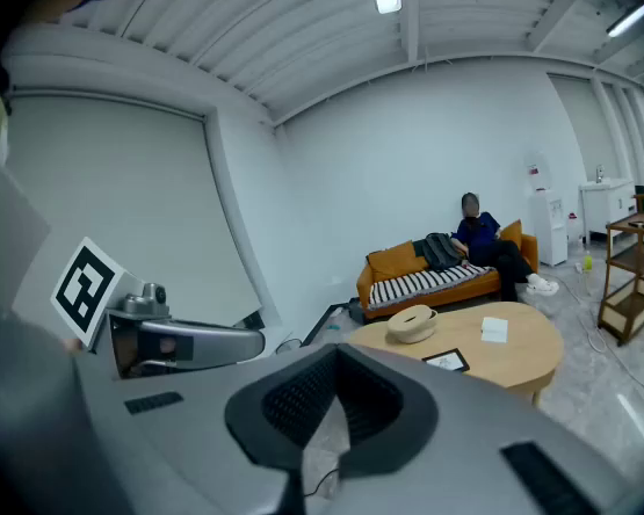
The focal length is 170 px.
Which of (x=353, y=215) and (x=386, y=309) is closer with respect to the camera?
(x=386, y=309)

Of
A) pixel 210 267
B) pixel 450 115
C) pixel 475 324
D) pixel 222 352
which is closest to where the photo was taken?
pixel 222 352

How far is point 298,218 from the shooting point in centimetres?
213.8

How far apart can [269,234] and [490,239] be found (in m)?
2.119

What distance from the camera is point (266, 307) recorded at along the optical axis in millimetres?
1499

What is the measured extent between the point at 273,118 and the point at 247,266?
2075 mm

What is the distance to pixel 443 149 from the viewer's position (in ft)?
4.771

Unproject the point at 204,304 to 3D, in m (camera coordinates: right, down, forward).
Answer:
(-0.805, 0.316, 1.061)

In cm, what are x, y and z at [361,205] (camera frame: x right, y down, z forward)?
(45.5, -60.6, 195.5)

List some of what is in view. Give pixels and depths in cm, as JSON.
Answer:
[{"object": "seated person", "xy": [484, 238], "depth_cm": 126.5}]

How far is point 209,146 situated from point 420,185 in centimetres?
217.2

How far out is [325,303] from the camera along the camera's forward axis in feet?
7.216

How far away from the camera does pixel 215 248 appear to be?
1.246 meters

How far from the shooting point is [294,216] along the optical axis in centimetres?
207.1

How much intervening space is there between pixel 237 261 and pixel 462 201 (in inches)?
89.98

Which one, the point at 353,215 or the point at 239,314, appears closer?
the point at 239,314

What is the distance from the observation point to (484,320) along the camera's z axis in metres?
0.529

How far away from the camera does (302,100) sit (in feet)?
6.021
